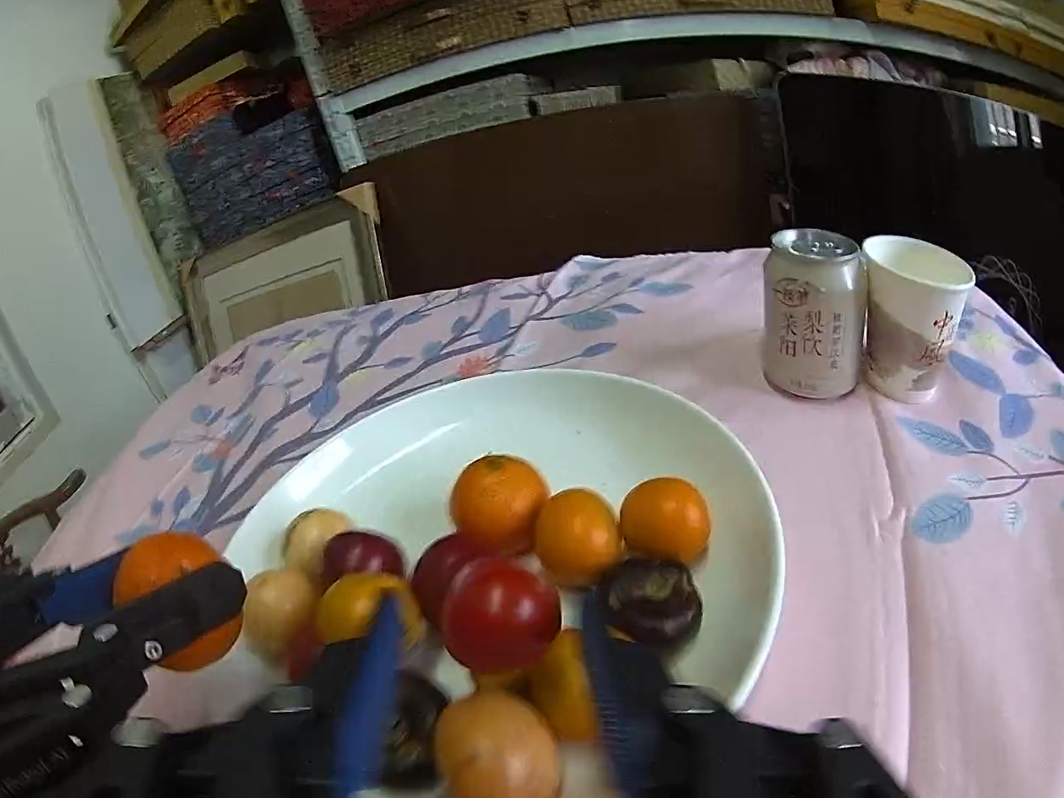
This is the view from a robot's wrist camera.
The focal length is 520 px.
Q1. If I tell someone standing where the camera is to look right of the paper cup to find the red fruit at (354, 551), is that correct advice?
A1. no

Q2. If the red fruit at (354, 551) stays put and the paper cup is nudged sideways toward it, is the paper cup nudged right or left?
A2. left

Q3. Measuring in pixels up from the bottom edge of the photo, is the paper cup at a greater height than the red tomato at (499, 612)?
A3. yes

